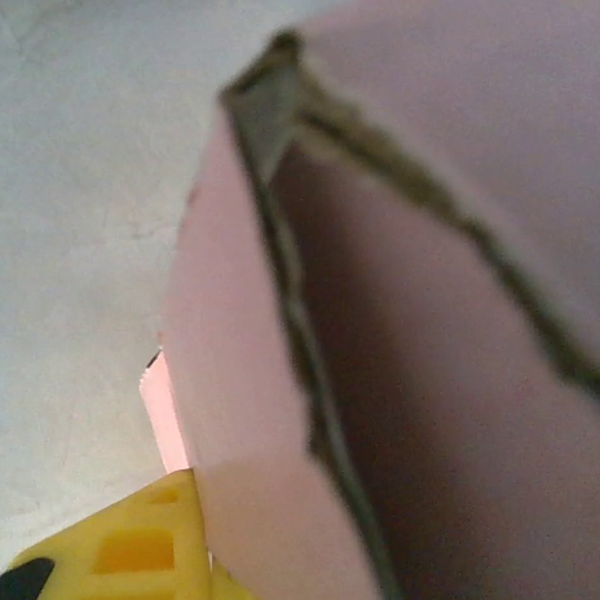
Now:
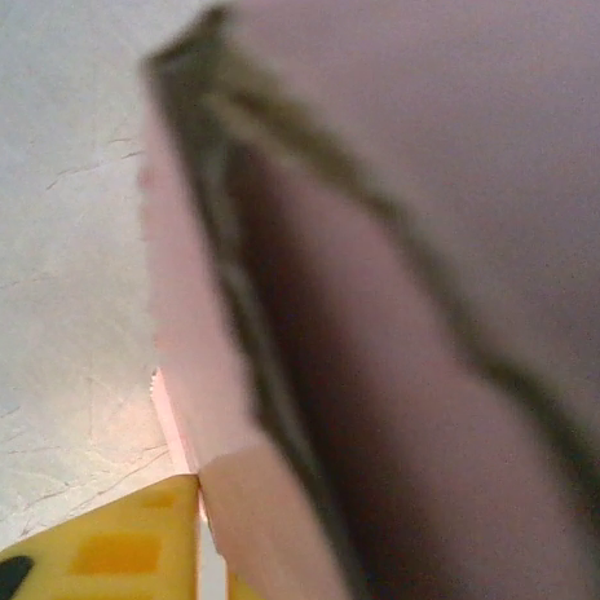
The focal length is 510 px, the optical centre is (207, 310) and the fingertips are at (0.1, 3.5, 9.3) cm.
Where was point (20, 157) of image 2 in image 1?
[42, 228]
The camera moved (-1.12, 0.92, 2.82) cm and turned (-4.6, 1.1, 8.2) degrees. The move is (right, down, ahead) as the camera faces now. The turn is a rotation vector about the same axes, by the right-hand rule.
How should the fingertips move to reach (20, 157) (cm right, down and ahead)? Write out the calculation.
Match in image 1: (42, 228)
Lens distortion: small
Without the rotation = (42, 228) rotated by (4.6, -1.1, -8.2) degrees = (15, 211)
Disparity in y = 211 - 157 = 54 px
Pixels from centre = 211 - 310 = -99 px
Depth = (focal length × move down - pixels from centre × move ahead) / disparity = (510 × 0.92 - (-99) × 2.82) / 54 = (469.2 - (-279.18)) / 54 = 748.38 / 54 = 13.9 cm
Right of the camera = (x - centre x) × depth / focal length = (20 - 207) × 13.9 / 510 = -5.1 cm
Down from the camera = (y - centre y) × depth / focal length = (157 - 310) × 13.9 / 510 = -4.2 cm
Offset = (right, down, depth) - fingertips = (-5.1, -4.2, 13.9) - (0.1, 3.5, 9.3) = (-5.2, -7.7, 4.6) cm
Between the fingers? no
